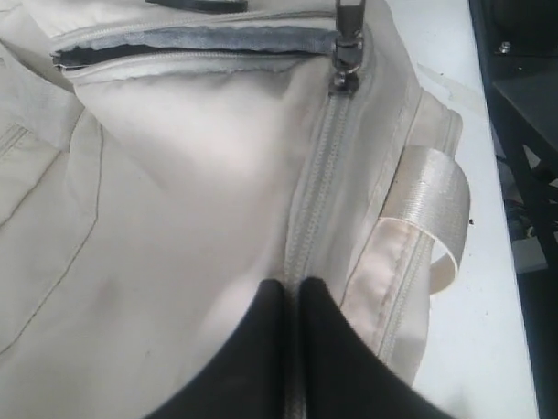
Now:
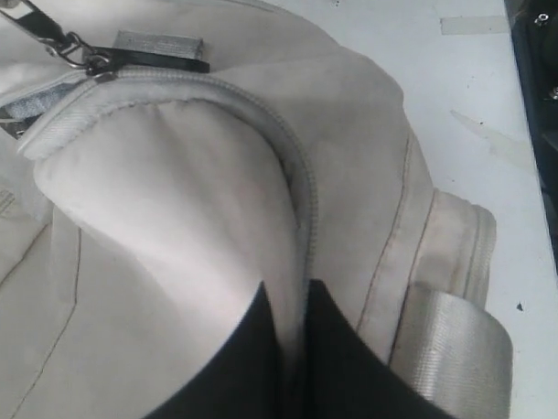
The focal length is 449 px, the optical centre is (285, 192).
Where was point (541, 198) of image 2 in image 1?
[491, 135]
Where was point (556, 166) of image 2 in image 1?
[504, 112]
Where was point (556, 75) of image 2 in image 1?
[505, 32]
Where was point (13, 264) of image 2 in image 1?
[31, 191]
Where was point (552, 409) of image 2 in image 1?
[497, 300]
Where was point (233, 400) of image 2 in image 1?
on the gripper
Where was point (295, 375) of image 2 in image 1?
on the gripper
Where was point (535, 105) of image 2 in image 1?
[487, 58]
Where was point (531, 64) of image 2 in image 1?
[484, 23]
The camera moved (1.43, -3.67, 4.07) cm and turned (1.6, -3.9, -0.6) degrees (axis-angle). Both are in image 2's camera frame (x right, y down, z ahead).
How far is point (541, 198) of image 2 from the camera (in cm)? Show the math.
Same point in image 1: (491, 135)
Lens distortion: small
Corrected for the turn = (491, 135) rotated by (-1.6, 3.9, 0.6) degrees = (529, 148)
Shift in y = 148 − 198 = -50 px
Pixels from centre = 148 − 192 = -44 px
Depth = (focal length × move down − pixels from centre × move ahead) / shift = (449 × (-3.67) − (-44) × 4.07) / (-50) = (-1647.83 − (-179.08)) / (-50) = -1468.75 / (-50) = 29.4 cm
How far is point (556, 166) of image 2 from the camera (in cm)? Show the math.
Same point in image 1: (504, 112)
Lens distortion: small
Corrected for the turn = (504, 112) rotated by (-1.6, 3.9, 0.6) degrees = (543, 125)
Shift in y = 125 − 166 = -41 px
Pixels from centre = 125 − 192 = -67 px
Depth = (focal length × move down − pixels from centre × move ahead) / shift = (449 × (-3.67) − (-67) × 4.07) / (-41) = (-1647.83 − (-272.69)) / (-41) = -1375.14 / (-41) = 33.5 cm
